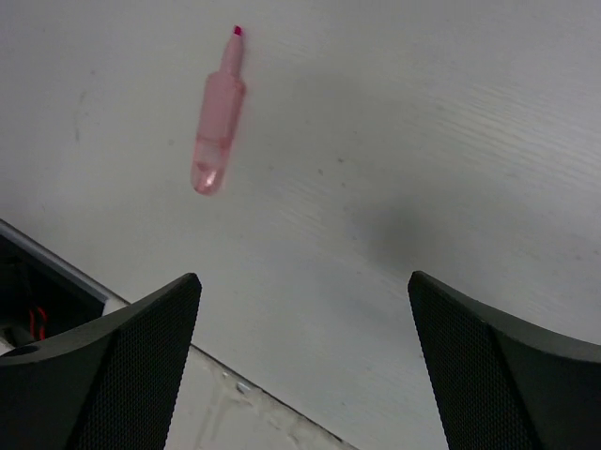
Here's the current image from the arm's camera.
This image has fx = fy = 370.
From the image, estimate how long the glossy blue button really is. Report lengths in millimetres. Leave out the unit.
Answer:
not in this picture
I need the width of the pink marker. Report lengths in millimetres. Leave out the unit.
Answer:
27
